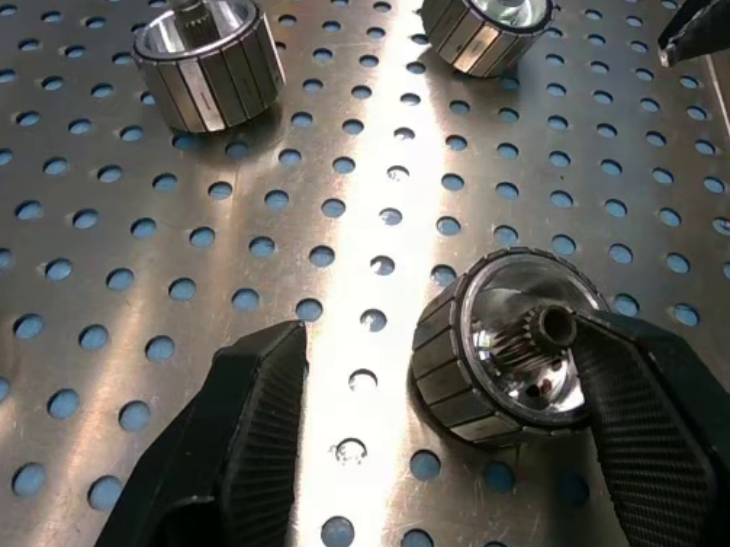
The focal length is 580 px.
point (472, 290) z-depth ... 104 millimeters.
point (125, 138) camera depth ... 158 millimeters.
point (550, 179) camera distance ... 158 millimeters.
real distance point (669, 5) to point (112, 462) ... 240 millimeters.
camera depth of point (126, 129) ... 159 millimeters.
